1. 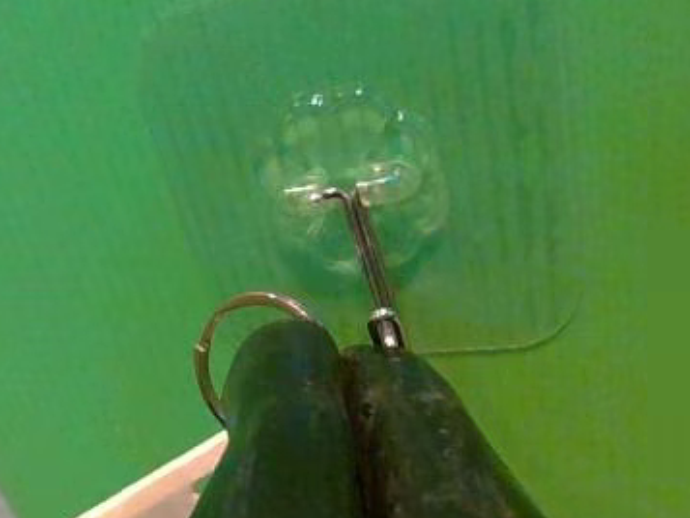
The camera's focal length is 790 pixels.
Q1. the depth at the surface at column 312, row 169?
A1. about 4.6 in

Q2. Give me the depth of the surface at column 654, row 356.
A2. about 4.5 in

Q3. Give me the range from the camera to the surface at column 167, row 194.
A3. about 5.0 in

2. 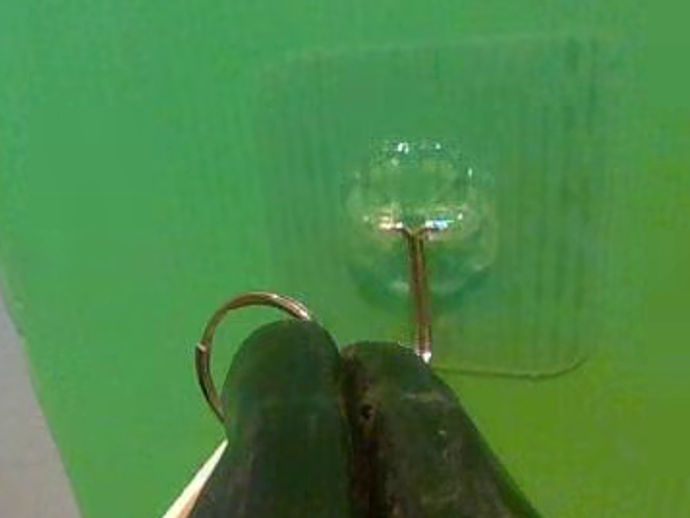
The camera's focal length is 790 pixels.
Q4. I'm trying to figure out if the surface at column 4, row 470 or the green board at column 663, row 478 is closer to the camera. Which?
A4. the green board at column 663, row 478

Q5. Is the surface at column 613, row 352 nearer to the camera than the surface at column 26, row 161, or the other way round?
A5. the surface at column 613, row 352

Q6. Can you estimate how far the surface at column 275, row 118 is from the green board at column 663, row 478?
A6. about 3.7 in

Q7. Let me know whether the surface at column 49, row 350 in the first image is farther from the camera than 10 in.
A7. no

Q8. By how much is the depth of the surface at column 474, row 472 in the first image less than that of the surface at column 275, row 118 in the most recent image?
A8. 2.9 in

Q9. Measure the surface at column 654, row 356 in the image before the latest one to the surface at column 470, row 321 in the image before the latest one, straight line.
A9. about 1.0 in

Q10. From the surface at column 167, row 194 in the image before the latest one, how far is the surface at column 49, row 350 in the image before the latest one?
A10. about 2.0 in

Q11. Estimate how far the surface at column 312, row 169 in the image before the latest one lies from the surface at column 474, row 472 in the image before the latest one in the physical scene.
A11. about 2.4 in

